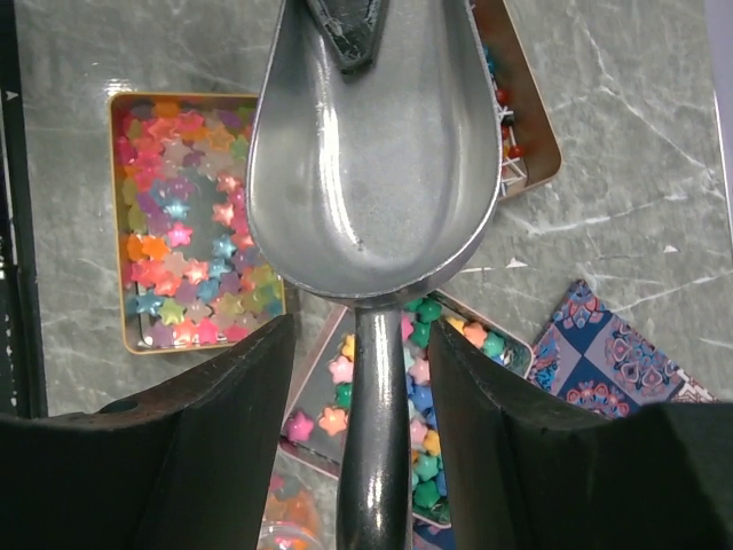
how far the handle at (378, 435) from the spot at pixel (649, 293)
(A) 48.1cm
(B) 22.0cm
(A) 48.1cm
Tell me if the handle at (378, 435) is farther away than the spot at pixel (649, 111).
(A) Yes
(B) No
(B) No
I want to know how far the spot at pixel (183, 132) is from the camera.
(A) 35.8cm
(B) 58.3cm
(A) 35.8cm
